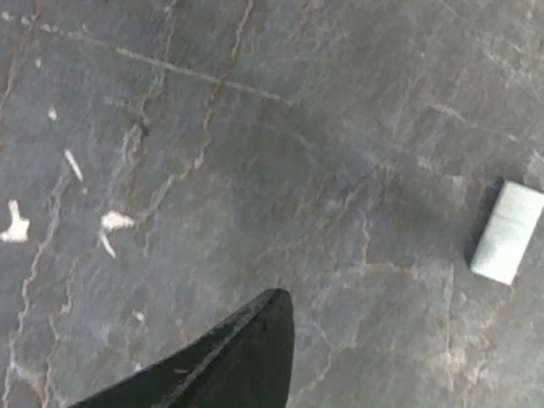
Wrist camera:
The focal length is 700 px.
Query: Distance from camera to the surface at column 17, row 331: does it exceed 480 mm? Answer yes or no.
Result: No
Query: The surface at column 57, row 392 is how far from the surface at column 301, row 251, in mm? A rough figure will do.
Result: Roughly 78 mm
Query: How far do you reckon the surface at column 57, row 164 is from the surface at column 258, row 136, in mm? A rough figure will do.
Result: Roughly 51 mm
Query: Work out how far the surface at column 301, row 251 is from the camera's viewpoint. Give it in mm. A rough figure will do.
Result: Roughly 191 mm
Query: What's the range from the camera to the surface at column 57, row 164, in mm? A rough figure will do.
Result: Roughly 193 mm
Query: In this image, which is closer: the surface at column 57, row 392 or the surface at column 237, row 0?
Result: The surface at column 237, row 0
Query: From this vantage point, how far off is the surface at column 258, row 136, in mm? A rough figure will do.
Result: Roughly 185 mm
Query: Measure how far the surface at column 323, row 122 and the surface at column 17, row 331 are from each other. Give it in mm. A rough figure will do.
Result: Roughly 99 mm
